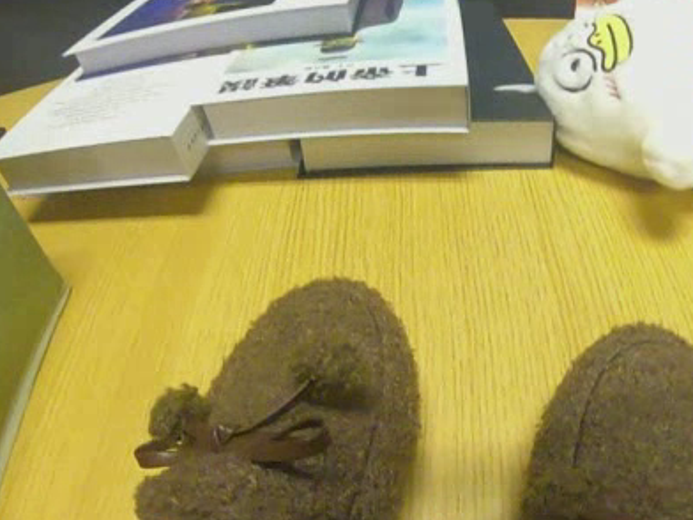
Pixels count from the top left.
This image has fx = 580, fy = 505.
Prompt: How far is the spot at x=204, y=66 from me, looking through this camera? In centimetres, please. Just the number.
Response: 38.5

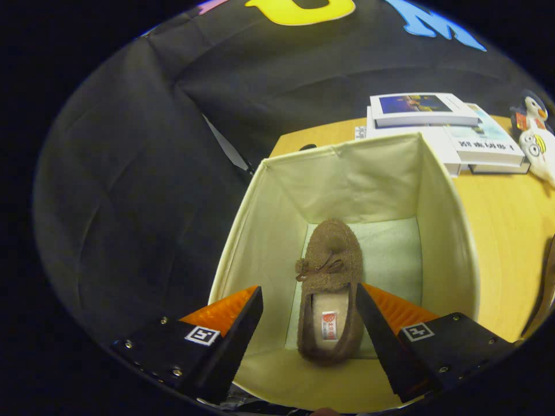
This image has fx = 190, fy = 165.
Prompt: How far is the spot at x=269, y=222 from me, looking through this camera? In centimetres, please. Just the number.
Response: 23.3

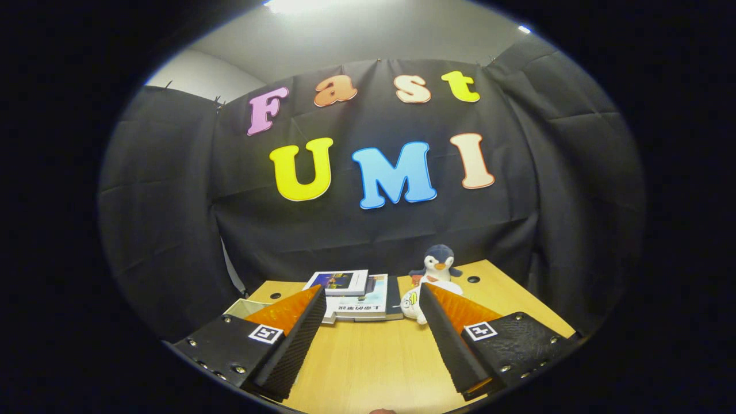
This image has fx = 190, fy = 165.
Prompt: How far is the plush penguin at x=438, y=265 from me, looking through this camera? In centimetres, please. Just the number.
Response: 57.0

